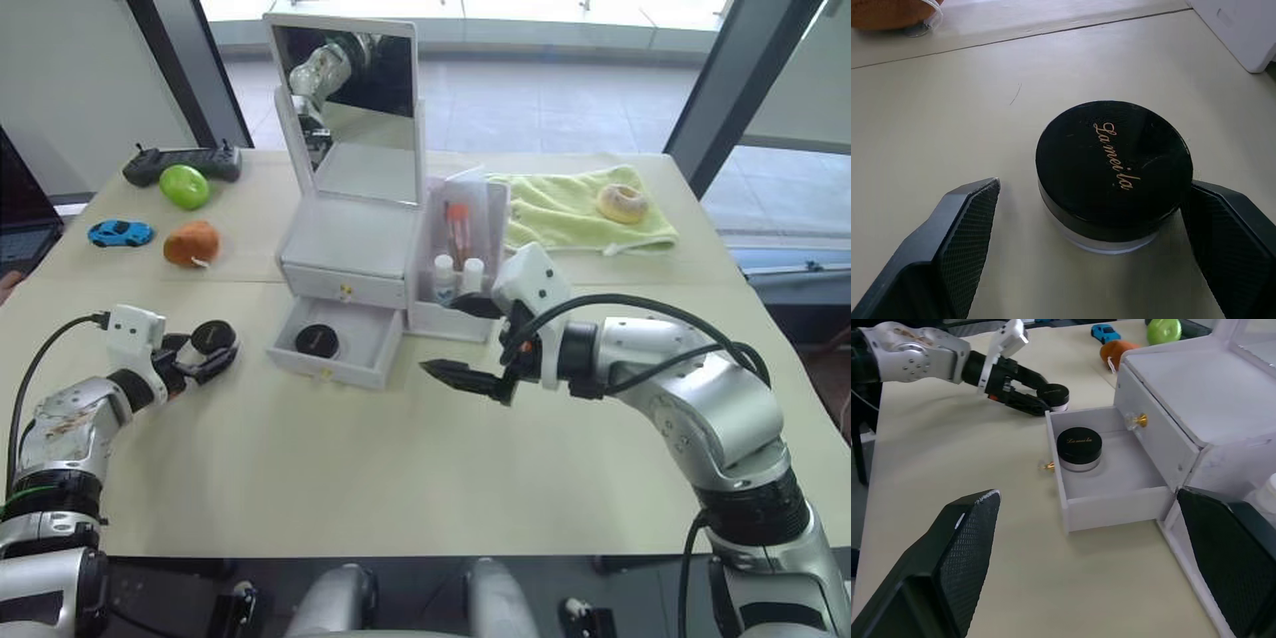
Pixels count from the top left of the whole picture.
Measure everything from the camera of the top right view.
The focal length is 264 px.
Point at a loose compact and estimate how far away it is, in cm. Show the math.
Pixel: (1113, 170)
Edge pixels: (1047, 125), (1166, 218)
Span in pixels = sqrt((1166 - 1047)^2 + (218 - 125)^2) = 151 px
Actual span: about 4.8 cm
Distance from the camera = focal length * actual span / span in pixels = 264 * 4.8 / 151 = 8.4 cm
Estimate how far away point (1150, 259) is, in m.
0.09
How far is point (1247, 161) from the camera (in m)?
0.11
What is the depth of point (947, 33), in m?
0.18
